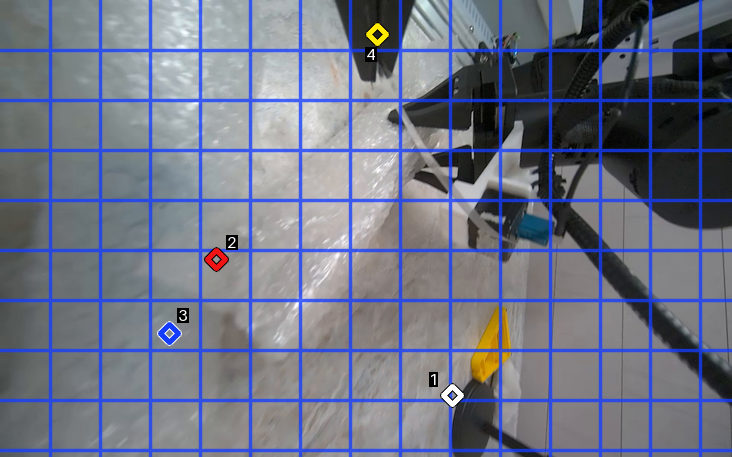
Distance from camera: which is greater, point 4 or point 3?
point 3
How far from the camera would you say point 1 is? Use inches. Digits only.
16.0
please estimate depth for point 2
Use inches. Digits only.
7.5
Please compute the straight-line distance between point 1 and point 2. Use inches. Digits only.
15.7
